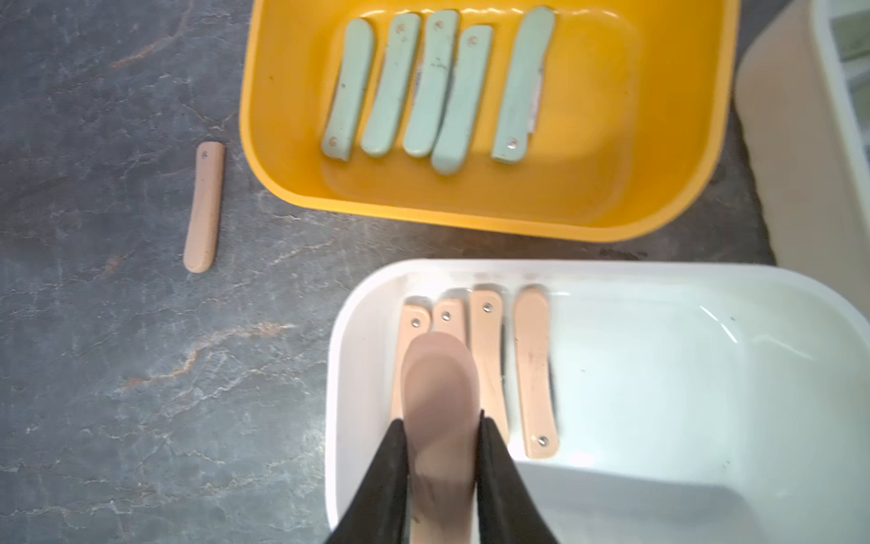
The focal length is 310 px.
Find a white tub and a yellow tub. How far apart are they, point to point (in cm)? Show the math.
White tub: pixel (711, 363), depth ≈ 18.6 cm
Yellow tub: pixel (617, 165), depth ≈ 19.4 cm
Difference across the image ≈ 12.7 cm
Depth difference = 19.4 - 18.6 = 0.8 cm
Distance = sqrt(difference across the image^2 + depth difference^2) = sqrt(12.7^2 + 0.8^2) = 12.7 cm
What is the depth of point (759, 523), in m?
0.18
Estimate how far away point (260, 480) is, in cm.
23.8
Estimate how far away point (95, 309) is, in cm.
27.1
